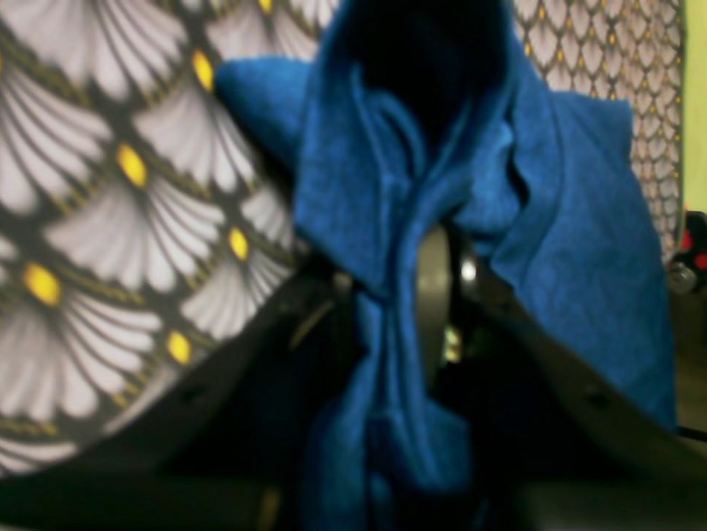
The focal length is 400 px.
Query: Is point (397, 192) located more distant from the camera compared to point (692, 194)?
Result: No
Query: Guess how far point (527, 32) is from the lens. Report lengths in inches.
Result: 8.4
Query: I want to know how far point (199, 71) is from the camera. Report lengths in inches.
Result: 3.9
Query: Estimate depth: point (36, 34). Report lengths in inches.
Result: 3.2
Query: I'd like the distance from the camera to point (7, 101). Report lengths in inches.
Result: 3.1
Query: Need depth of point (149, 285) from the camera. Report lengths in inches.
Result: 3.6
